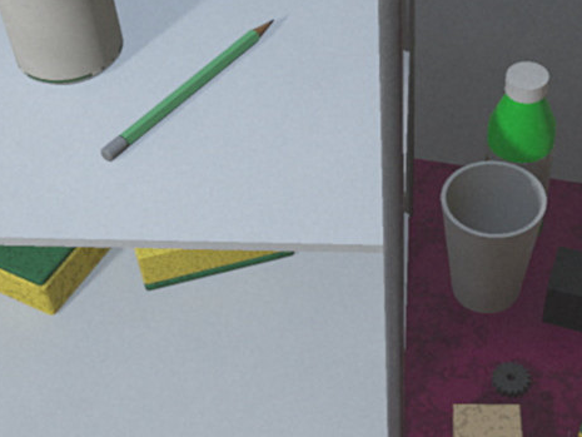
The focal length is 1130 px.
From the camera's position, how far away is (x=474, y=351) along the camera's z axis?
0.848 meters

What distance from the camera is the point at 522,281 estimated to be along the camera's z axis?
2.828ft

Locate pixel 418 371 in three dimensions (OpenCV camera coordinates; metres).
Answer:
(0.095, 0.113, 0.840)

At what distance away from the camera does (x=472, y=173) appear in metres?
0.838

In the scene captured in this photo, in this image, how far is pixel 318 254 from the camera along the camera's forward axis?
690 mm

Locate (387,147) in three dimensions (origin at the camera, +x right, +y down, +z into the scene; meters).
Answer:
(0.036, -0.026, 0.417)

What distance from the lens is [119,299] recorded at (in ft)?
2.225

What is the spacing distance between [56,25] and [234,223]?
12.7 centimetres

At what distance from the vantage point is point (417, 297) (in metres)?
0.886

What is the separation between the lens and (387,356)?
0.520 m

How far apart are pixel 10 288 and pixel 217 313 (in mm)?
124

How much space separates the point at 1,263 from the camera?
658mm

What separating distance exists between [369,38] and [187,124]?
0.102 m

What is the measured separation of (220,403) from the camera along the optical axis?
2.048 feet

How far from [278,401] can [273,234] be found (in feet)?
0.578

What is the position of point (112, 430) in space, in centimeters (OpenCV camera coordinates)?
(-9.7, 11.5, 61.8)
